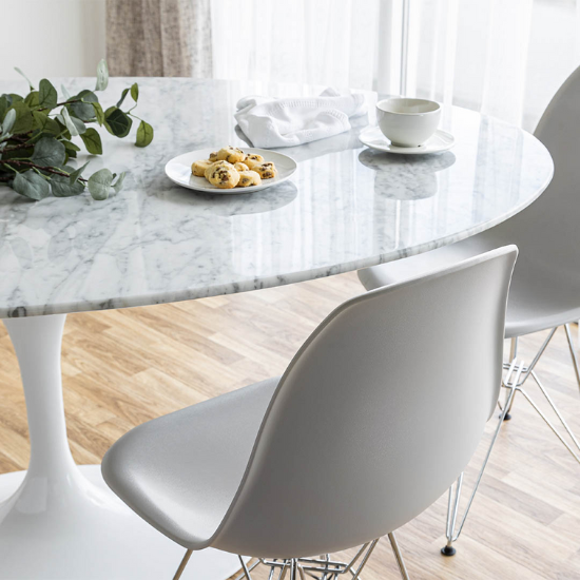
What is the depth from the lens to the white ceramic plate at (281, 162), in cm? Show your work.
Edges: (164, 170), (295, 170)
Physical size parallel to the image plane ≈ 21.6 cm
Size in the image = 295 - 164 = 131 px
Focal length ≈ 790 px
Distance = focal length × physical size / size in the image = 790 × 21.6 / 131 = 130.3 cm
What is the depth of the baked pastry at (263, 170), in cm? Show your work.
Edges: (251, 168), (275, 168)
Physical size parallel to the image plane ≈ 4.0 cm
Size in the image = 275 - 251 = 24 px
Distance = focal length × physical size / size in the image = 790 × 4.0 / 24 = 131.7 cm
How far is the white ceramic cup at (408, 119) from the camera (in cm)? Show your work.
Edges: (376, 116), (440, 116)
Physical size parallel to the image plane ≈ 11.4 cm
Size in the image = 440 - 376 = 64 px
Distance = focal length × physical size / size in the image = 790 × 11.4 / 64 = 140.7 cm
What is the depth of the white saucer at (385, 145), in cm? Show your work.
Edges: (359, 138), (454, 144)
Physical size parallel to the image plane ≈ 17.7 cm
Size in the image = √((454 - 359)² + (144 - 138)²) = 95 px
Distance = focal length × physical size / size in the image = 790 × 17.7 / 95 = 147.2 cm
